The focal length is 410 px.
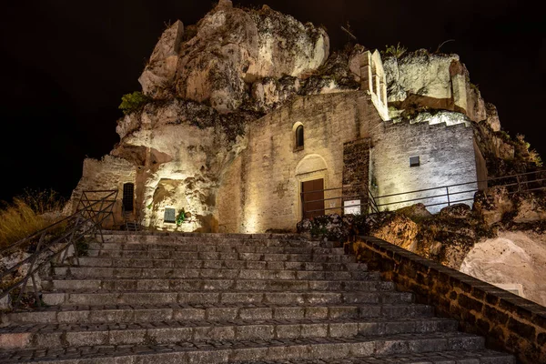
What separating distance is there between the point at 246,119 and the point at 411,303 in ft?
47.9

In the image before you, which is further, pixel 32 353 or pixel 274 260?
pixel 274 260

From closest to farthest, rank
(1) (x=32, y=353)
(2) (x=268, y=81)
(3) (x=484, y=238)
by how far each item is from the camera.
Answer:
1. (1) (x=32, y=353)
2. (3) (x=484, y=238)
3. (2) (x=268, y=81)

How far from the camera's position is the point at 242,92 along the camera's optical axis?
21.6 metres

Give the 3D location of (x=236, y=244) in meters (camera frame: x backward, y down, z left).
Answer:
(-8.50, 1.31, 0.77)

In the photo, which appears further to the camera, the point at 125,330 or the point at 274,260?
the point at 274,260

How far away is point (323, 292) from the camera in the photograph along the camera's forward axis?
20.5 ft

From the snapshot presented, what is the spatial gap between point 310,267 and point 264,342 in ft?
9.49

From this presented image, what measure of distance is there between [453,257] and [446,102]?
635 inches

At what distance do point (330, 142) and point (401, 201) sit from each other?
395 centimetres

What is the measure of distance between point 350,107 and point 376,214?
26.6 ft

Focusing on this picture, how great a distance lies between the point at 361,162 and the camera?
15516mm

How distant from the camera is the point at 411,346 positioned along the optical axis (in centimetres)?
495

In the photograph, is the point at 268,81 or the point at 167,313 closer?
the point at 167,313

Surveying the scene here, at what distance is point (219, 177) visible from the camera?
19578 millimetres

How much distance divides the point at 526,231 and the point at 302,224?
5803mm

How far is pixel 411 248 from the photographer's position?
10.4 m

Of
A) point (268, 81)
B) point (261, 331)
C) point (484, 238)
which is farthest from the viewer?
point (268, 81)

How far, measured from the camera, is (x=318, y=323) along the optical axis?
5.20 m

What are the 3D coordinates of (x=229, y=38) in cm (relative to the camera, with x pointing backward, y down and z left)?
(-2217, -784, 236)

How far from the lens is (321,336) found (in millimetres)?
5102

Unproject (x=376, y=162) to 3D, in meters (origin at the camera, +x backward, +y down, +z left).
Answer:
(-15.81, -0.76, -4.03)

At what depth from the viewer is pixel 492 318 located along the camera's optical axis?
5363 mm
